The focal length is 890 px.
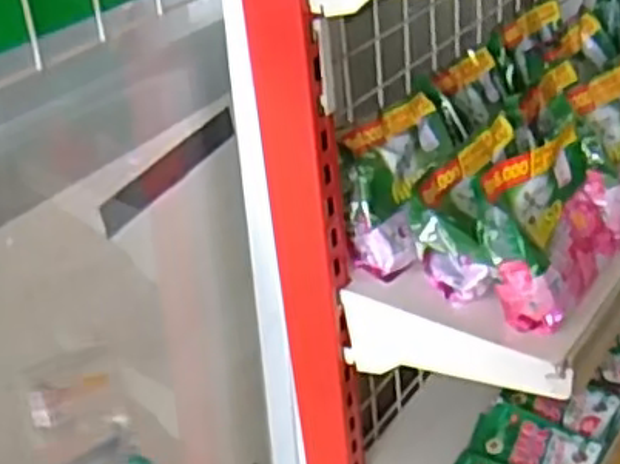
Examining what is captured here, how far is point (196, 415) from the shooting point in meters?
1.125

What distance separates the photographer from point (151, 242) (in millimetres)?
926

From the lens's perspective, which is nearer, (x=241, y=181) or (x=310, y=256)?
(x=310, y=256)

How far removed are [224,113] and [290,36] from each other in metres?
0.236

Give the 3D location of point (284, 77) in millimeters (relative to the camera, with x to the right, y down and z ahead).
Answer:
(-20, -123, 709)

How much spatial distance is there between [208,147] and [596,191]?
38.7 cm

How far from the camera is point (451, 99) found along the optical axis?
0.920 metres

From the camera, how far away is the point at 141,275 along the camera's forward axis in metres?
0.944

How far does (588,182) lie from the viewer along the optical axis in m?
0.811

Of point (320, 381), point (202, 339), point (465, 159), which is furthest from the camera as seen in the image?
point (202, 339)

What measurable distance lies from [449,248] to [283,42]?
237mm

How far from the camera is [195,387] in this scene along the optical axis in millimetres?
1097

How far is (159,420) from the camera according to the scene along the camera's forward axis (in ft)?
3.612

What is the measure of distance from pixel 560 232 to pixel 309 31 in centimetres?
28.6

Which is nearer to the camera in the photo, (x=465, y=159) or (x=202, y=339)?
(x=465, y=159)

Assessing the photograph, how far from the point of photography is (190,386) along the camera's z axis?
1.092 meters

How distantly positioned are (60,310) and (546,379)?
0.469 metres

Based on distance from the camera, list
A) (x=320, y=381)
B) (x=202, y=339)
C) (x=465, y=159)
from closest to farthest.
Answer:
1. (x=465, y=159)
2. (x=320, y=381)
3. (x=202, y=339)

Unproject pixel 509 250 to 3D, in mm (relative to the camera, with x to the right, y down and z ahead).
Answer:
(163, 15, 715)

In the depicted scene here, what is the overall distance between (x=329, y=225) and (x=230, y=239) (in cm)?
22.8

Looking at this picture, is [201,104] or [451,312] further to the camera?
[201,104]

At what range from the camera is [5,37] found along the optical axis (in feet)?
1.920

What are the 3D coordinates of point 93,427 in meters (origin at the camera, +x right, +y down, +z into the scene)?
(-0.070, 0.064, 0.305)
